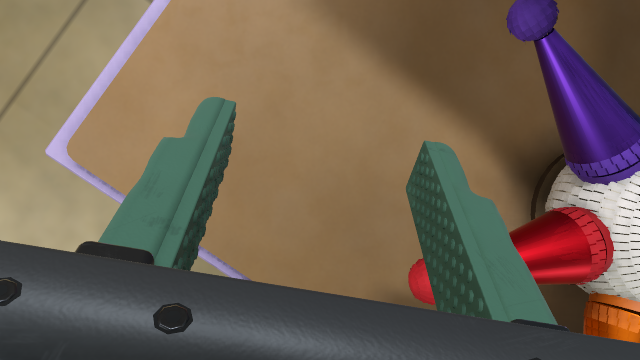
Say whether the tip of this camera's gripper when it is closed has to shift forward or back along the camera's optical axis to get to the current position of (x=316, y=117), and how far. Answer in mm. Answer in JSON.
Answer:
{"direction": "forward", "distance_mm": 258}

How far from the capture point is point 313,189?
1.361 ft

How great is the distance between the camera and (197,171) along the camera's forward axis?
0.108m

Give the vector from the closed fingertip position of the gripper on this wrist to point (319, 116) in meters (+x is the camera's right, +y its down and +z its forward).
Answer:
(-0.002, -0.046, 0.258)

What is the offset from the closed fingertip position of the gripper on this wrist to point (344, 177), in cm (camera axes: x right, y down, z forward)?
(2.0, 0.9, 26.5)

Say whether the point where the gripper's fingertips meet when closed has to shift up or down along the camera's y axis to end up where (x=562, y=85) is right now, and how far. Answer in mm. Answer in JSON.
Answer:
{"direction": "up", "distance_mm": 57}

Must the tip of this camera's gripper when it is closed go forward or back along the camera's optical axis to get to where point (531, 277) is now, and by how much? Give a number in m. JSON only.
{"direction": "back", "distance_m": 0.051}

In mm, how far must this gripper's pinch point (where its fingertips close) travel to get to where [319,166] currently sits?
261

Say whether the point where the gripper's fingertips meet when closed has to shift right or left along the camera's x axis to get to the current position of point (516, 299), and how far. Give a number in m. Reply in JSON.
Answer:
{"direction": "right", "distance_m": 0.038}

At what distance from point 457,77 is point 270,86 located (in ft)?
0.558

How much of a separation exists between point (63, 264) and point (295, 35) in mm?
368

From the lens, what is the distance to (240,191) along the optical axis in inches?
16.05

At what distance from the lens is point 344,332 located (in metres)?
0.062

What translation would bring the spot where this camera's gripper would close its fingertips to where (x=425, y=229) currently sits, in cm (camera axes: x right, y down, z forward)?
(2.8, 2.5, -2.1)

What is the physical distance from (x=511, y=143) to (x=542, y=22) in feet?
0.467

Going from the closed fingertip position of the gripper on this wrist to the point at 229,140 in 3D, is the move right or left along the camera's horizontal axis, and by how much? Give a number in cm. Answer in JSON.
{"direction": "left", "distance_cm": 2.9}

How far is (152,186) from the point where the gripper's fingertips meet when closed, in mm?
66

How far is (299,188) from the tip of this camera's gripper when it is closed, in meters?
0.262

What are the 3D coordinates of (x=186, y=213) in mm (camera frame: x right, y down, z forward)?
(-27, 7, 95)

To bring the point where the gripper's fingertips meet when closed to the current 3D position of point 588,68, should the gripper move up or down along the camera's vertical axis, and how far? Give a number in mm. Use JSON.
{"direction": "up", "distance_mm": 68}
